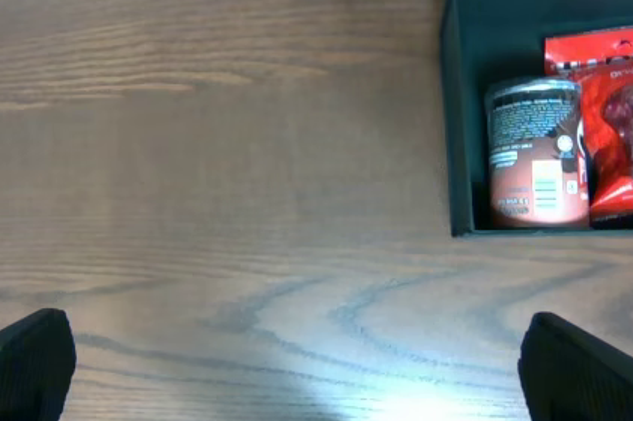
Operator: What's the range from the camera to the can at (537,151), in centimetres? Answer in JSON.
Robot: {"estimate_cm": 33.2}
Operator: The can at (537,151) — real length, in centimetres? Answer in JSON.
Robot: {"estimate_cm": 10.2}
